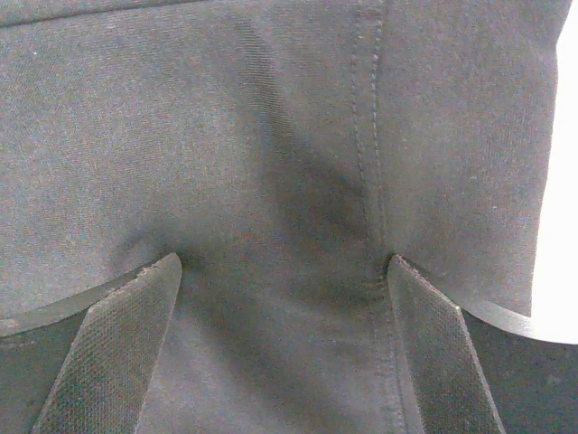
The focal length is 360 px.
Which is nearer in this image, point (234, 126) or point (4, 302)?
point (234, 126)

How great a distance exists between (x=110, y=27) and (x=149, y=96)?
26 mm

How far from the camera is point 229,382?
16.4 centimetres

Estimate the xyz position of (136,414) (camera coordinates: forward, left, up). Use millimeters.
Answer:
(108, 49, -62)

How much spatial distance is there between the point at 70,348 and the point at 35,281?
9.3 centimetres

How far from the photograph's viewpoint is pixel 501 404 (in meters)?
0.07

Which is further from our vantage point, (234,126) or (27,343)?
(234,126)

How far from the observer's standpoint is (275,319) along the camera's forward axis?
154 millimetres

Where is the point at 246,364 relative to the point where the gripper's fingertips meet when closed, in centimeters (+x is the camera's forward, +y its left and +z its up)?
(1.2, 1.7, -4.9)

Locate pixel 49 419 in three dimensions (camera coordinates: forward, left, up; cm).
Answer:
(7.3, 5.1, -4.2)

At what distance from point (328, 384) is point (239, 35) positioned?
0.15 m

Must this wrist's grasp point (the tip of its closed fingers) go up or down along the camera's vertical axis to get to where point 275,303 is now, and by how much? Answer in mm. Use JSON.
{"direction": "down", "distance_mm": 19}

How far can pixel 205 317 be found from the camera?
0.506ft

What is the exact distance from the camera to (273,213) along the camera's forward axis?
0.14 metres

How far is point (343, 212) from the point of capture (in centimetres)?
13.8

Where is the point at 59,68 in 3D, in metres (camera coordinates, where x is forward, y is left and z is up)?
(0.126, 0.086, 0.053)

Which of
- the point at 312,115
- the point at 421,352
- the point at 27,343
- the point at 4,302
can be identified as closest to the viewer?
the point at 27,343

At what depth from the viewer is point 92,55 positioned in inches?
4.92

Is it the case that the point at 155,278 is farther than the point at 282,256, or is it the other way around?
the point at 282,256

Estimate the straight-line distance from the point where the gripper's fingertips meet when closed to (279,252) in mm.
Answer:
6

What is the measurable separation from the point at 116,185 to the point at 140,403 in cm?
7.7

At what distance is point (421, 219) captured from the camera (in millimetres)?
139

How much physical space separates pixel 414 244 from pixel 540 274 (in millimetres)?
67

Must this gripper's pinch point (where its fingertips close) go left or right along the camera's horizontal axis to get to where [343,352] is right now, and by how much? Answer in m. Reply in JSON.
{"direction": "right", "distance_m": 0.026}

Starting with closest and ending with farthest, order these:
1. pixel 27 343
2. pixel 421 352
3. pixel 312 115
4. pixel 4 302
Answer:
pixel 27 343 < pixel 421 352 < pixel 312 115 < pixel 4 302

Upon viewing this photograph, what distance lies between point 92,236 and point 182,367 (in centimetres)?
7.0

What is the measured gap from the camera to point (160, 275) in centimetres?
12.5
